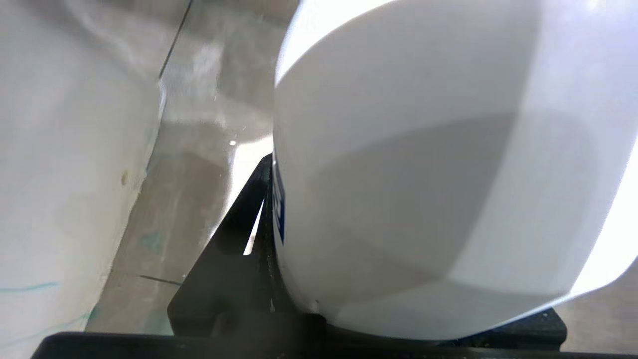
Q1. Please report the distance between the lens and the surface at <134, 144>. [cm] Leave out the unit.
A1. 36.1

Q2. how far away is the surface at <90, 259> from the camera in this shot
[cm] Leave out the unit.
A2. 32.5

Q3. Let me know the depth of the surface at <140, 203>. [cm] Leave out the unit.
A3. 37.3

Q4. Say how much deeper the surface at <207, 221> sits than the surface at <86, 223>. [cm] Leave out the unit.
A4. 7.7

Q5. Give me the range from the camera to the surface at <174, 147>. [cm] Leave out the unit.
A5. 39.4

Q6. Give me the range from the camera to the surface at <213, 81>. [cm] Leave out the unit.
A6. 41.7

